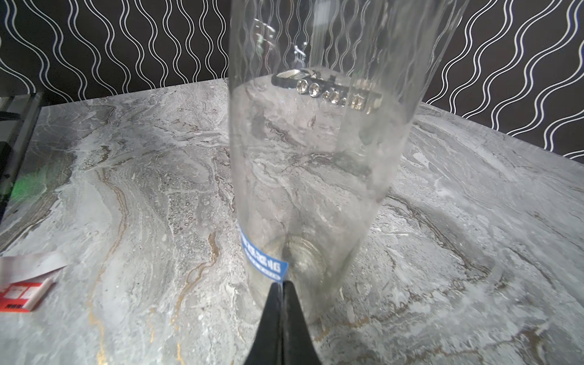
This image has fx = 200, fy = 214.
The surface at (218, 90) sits 18.3 in from the camera.
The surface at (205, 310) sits 6.1 in from the camera.
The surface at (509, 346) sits 5.9 in from the camera.
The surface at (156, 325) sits 5.8 in from the camera.
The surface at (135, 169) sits 10.3 in from the camera.
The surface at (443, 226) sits 8.9 in from the camera.
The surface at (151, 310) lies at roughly 6.1 in from the camera.
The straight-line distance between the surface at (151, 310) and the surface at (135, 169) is 6.9 in.
